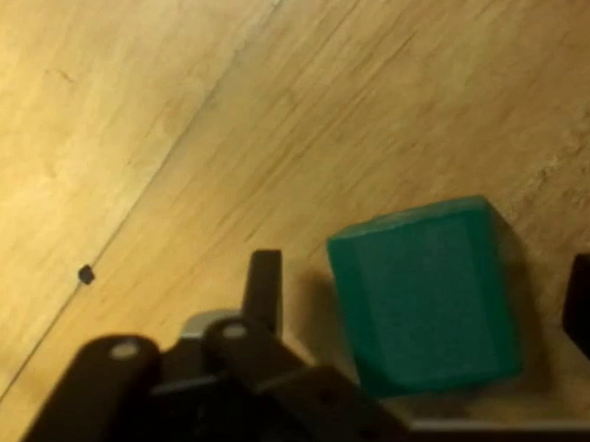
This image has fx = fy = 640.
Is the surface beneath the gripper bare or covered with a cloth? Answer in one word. Bare
From the camera, how far is the spot at (x=142, y=82)? A rough figure will do. Don't use digits. two hundred one millimetres
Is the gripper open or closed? It is open
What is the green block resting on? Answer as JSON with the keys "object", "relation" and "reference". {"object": "green block", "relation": "on", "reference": "wooden surface"}
Quick one: how much further out is the spot at (x=45, y=135) than the block at (x=426, y=299)? A rough figure will do. Don't use digits. fifty-six millimetres
